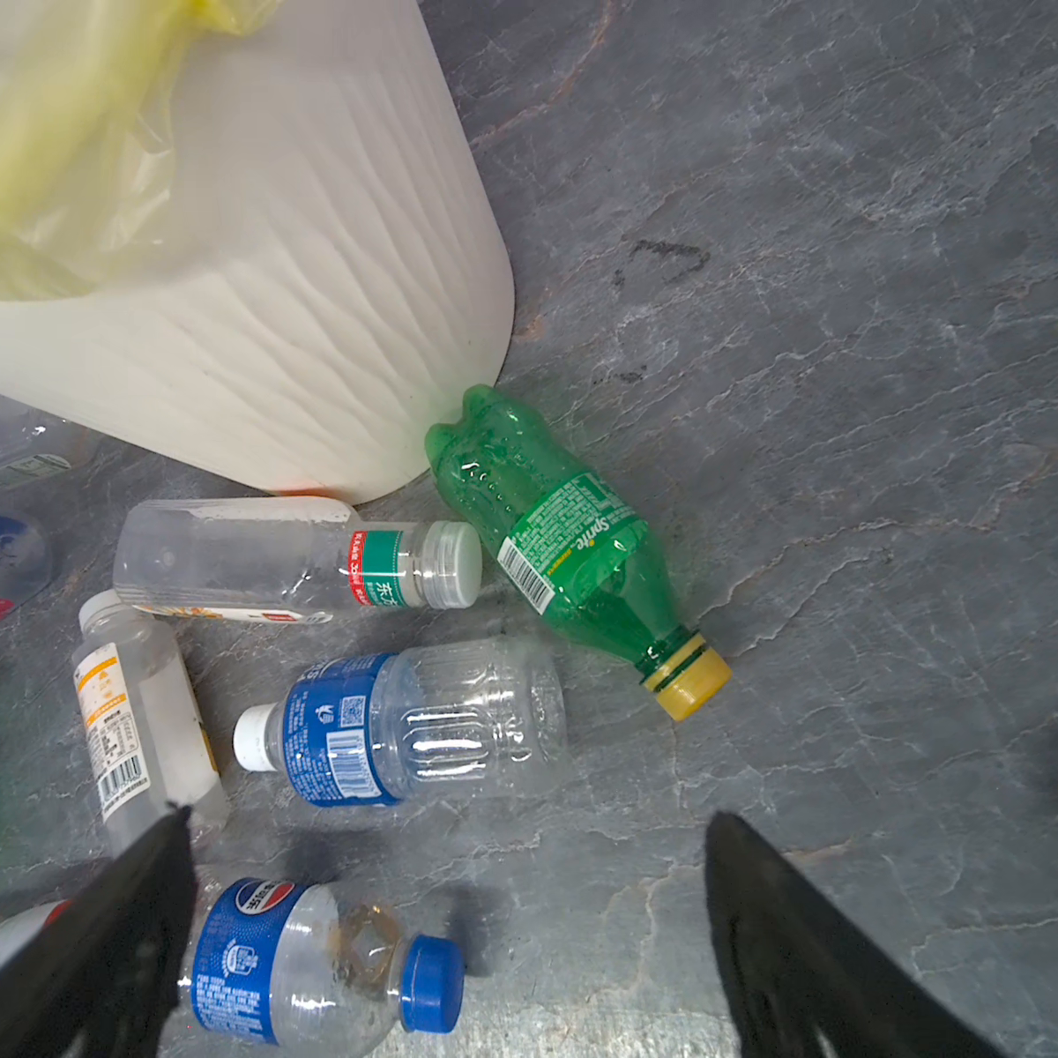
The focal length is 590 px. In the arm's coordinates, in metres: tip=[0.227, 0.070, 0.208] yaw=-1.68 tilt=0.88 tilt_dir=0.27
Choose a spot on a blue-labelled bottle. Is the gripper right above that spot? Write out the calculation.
Blue-labelled bottle: at (397, 724)
Going straight down, the gripper lands at: (624, 768)
Error right in the picture ≈ -0.082 m
Error up in the picture ≈ 0.019 m
Picture right, in the arm's axes = (cos(yaw), sin(yaw)) = (cos(-1.68), sin(-1.68)) = (-0.109, -0.994)
Picture up, in the arm's axes = (-sin(yaw), cos(yaw)) = (0.994, -0.109)
Move = error right · picture right + error up · picture up = -0.082 · (-0.109, -0.994) + 0.019 · (0.994, -0.109) = (0.028, 0.079) m
Target = tip + move = (0.227, 0.070) + (0.028, 0.079) = (0.255, 0.149) m
Length of the move = √(0.028² + 0.079²) = 0.084 m
Lined up (within 0.02 m)? 0.084 ≥ 0.02, so no
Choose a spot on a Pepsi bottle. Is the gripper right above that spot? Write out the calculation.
Pepsi bottle: at (307, 962)
Going straight down, the gripper lands at: (624, 768)
Error right in the picture ≈ -0.132 m
Error up in the picture ≈ -0.071 m
Picture right, in the arm's axes = (cos(yaw), sin(yaw)) = (cos(-1.68), sin(-1.68)) = (-0.109, -0.994)
Picture up, in the arm's axes = (-sin(yaw), cos(yaw)) = (0.994, -0.109)
Move = error right · picture right + error up · picture up = -0.132 · (-0.109, -0.994) + (-0.071) · (0.994, -0.109) = (-0.056, 0.139) m
Target = tip + move = (0.227, 0.070) + (-0.056, 0.139) = (0.171, 0.209) m
Length of the move = √((-0.056)² + 0.139²) = 0.150 m
Lined up (within 0.02 m)? 0.150 ≥ 0.02, so no
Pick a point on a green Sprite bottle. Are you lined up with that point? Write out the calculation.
Green Sprite bottle: at (571, 549)
Going straight down, the gripper lands at: (624, 768)
Error right in the picture ≈ -0.004 m
Error up in the picture ≈ 0.081 m
Picture right, in the arm's axes = (cos(yaw), sin(yaw)) = (cos(-1.68), sin(-1.68)) = (-0.109, -0.994)
Picture up, in the arm's axes = (-sin(yaw), cos(yaw)) = (0.994, -0.109)
Move = error right · picture right + error up · picture up = -0.004 · (-0.109, -0.994) + 0.081 · (0.994, -0.109) = (0.081, -0.005) m
Target = tip + move = (0.227, 0.070) + (0.081, -0.005) = (0.308, 0.065) m
Length of the move = √(0.081² + (-0.005)²) = 0.081 m
Lined up (within 0.02 m)? 0.081 ≥ 0.02, so no
